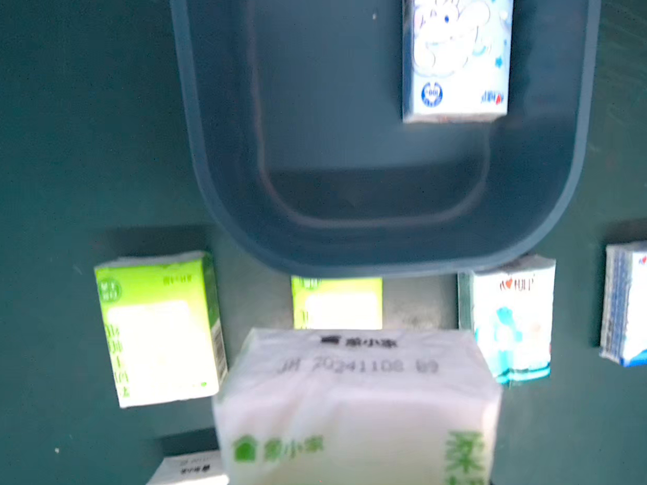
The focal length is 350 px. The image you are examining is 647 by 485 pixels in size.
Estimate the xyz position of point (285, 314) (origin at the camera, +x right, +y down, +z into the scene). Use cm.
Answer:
(-2.2, 4.2, 22.0)

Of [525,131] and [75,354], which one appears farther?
[75,354]

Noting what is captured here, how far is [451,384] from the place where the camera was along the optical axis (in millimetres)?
60

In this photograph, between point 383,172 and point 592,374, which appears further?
point 592,374

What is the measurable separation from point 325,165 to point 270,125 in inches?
1.39

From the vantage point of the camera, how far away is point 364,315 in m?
0.19

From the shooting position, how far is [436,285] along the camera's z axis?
216 mm

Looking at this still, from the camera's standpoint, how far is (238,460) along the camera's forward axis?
2.53 inches

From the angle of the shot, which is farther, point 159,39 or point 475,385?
point 159,39

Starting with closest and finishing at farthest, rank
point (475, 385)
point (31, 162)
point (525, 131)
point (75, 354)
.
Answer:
1. point (475, 385)
2. point (525, 131)
3. point (31, 162)
4. point (75, 354)

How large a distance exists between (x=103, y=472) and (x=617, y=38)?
15.90 inches

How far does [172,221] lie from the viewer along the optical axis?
0.21 m

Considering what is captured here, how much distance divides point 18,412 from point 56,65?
7.38 inches

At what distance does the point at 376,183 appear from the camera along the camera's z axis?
20.2cm

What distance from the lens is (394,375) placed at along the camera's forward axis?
64mm

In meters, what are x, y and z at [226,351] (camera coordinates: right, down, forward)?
(-0.058, 0.063, 0.224)

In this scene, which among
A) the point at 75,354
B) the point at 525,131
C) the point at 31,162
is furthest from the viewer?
the point at 75,354

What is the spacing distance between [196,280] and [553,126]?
193mm

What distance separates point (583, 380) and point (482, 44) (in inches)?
8.80

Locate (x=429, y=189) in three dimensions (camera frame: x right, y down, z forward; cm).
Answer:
(6.4, -2.9, 20.2)

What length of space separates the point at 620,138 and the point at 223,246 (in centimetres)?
25.2

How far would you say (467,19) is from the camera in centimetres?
16.3

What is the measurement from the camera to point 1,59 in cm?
19.5
